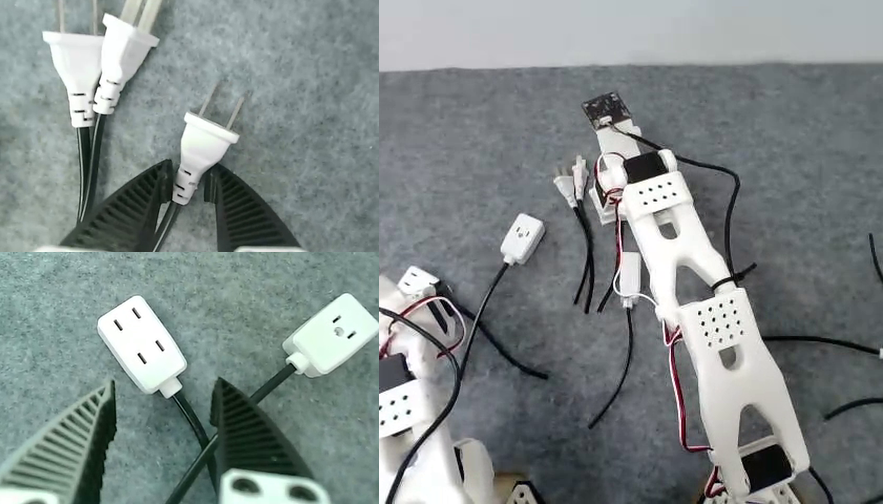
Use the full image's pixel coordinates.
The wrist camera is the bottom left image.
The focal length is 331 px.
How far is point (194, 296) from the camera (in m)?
0.172
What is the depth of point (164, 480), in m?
0.145
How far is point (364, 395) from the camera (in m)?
0.169
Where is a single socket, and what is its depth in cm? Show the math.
Position in the image: (334, 335)
Edges: (313, 317), (346, 359)
Apparent size = √((346 - 313)² + (359 - 317)²) = 53 px
Actual size ≈ 2.4 cm
Depth = focal length · actual size / apparent size = 331 · 2.4 / 53 = 15.0 cm
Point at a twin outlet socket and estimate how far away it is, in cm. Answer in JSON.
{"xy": [141, 344], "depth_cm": 14.6}
